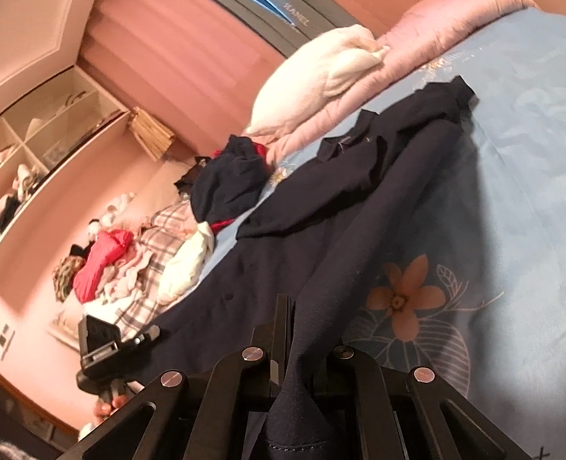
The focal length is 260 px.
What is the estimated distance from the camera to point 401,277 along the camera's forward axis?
0.708 feet

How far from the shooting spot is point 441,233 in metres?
0.208

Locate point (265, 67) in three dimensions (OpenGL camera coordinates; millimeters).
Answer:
(-94, 821, -1159)

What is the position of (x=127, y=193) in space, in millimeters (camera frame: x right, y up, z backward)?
(-933, 218, -1385)

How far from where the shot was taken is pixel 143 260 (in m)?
0.926

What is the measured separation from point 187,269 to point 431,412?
0.782 meters

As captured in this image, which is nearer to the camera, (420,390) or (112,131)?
(420,390)

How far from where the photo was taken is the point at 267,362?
0.083 meters

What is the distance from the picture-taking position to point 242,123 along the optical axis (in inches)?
55.32

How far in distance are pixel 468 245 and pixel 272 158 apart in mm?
692

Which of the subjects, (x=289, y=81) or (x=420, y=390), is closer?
(x=420, y=390)

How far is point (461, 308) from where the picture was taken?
6.03 inches

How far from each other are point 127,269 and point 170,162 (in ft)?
3.083

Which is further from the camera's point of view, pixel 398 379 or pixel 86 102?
pixel 86 102

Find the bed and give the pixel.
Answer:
[521,176]

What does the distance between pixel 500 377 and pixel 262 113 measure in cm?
81.4

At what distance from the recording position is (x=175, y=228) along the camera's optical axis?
1093 mm

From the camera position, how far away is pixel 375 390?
6.2 centimetres
